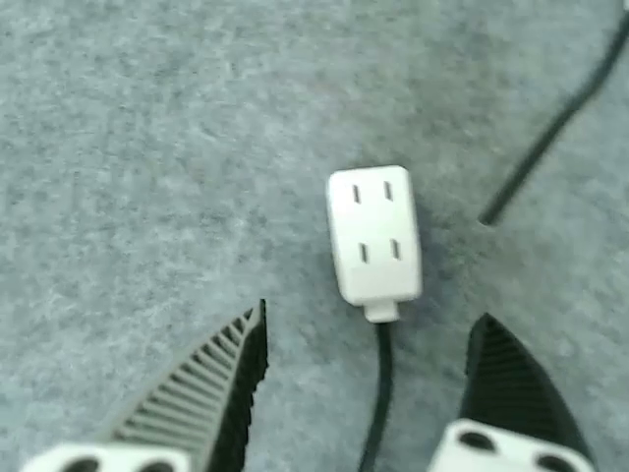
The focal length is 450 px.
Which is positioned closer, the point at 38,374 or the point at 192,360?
the point at 192,360

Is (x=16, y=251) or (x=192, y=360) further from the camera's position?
(x=16, y=251)

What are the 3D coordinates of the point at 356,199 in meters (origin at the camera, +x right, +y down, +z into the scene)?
(0.017, -0.011, 0.148)

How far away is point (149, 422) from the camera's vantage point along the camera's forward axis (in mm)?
79

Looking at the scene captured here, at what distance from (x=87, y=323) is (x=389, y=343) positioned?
107 mm

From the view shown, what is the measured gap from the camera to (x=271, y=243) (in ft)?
0.534

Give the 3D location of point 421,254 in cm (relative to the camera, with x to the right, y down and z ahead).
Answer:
(4.3, 0.8, 16.6)

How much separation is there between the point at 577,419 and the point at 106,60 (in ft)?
0.715

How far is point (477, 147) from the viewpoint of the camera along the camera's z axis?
0.170 meters

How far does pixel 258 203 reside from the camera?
0.536ft

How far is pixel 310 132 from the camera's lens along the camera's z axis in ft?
0.544

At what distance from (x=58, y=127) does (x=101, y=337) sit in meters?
0.077

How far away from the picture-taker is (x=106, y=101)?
162 millimetres

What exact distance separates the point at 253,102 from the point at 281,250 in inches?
2.18

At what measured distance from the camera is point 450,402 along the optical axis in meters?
0.164

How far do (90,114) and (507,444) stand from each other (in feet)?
0.528

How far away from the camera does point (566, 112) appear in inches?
6.80

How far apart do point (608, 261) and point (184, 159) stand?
16.4 centimetres

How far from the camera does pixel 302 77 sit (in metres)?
0.167

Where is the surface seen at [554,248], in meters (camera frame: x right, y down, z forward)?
(0.095, 0.006, 0.170)

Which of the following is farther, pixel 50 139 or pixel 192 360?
pixel 50 139
